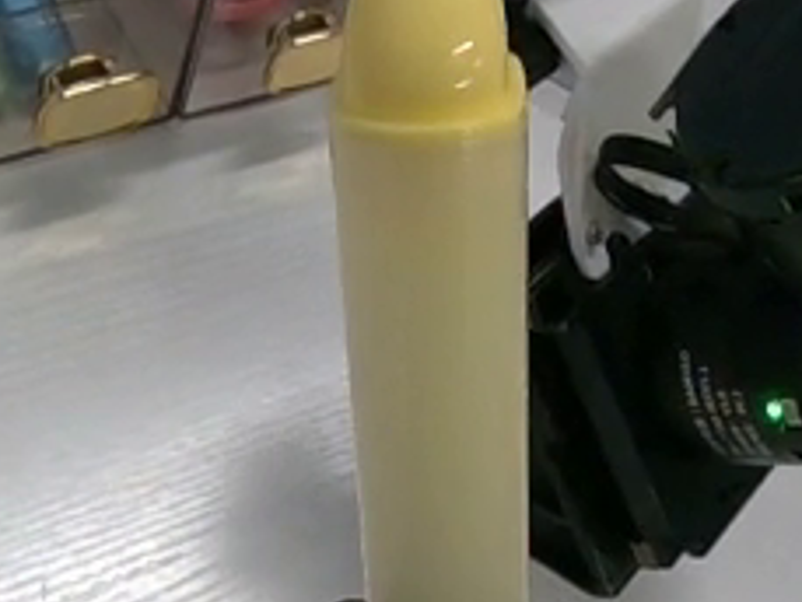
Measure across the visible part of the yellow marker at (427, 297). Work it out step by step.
Actual size ≈ 1.3 cm
Edges: (346, 298), (524, 296)
Size in the image = √((524 - 346)² + (298 - 296)²) = 178 px
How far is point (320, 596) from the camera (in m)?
0.400
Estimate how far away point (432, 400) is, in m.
0.101
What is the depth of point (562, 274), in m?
0.318
